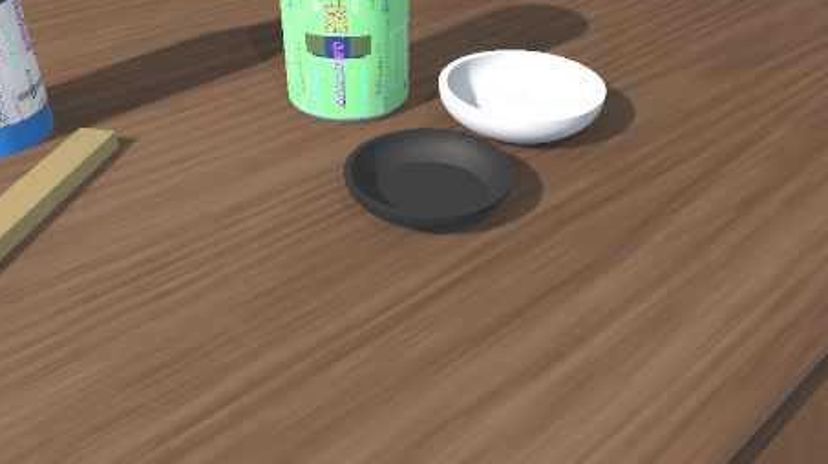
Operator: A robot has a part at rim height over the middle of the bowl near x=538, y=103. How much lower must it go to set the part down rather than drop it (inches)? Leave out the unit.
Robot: 0.7
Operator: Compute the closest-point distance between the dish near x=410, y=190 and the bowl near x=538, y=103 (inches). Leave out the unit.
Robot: 0.4
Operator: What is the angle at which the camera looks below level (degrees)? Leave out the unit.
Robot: 36
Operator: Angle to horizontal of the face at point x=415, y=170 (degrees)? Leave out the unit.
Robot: 1
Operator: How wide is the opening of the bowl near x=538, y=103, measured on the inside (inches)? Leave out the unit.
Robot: 3.1
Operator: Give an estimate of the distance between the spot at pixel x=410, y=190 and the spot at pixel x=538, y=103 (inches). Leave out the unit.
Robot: 4.4
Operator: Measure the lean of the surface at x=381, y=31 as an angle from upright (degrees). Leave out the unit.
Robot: 0
